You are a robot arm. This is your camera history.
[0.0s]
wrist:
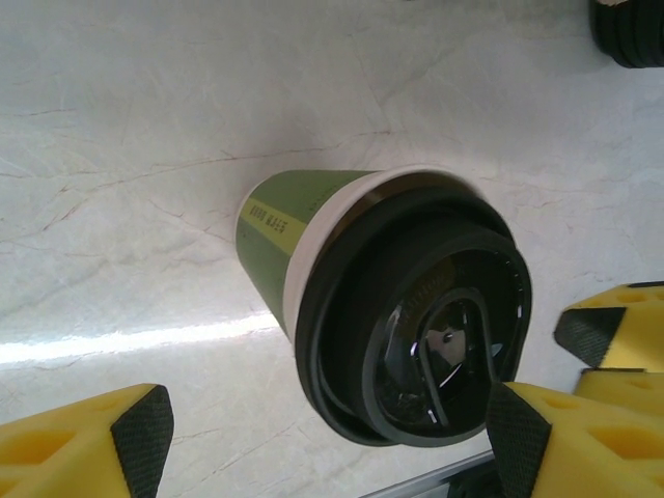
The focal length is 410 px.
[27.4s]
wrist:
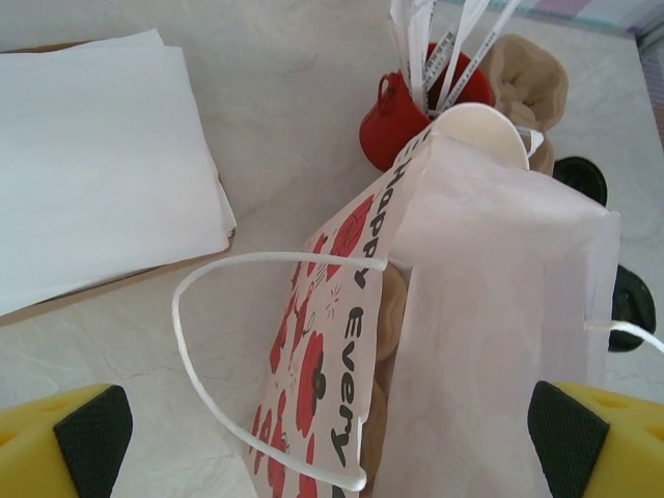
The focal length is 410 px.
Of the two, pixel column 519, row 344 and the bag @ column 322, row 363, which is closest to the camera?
In this photo, of pixel column 519, row 344 and the bag @ column 322, row 363, the one closer to the camera is the bag @ column 322, row 363.
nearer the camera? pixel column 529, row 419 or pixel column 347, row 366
When pixel column 529, row 419 and pixel column 347, row 366 are compared by distance to the camera, the closer is pixel column 529, row 419.
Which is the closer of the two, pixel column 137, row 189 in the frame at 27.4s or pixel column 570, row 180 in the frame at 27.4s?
In the depth comparison of pixel column 137, row 189 in the frame at 27.4s and pixel column 570, row 180 in the frame at 27.4s, the closer one is pixel column 137, row 189 in the frame at 27.4s.
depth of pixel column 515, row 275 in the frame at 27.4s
The camera's distance to pixel column 515, row 275 in the frame at 27.4s comes out to 27.0 cm.
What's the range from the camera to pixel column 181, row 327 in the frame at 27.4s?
Pixel column 181, row 327 in the frame at 27.4s appears at a camera distance of 34.8 cm.
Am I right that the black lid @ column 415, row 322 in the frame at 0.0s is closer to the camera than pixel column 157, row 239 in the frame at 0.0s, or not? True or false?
True.
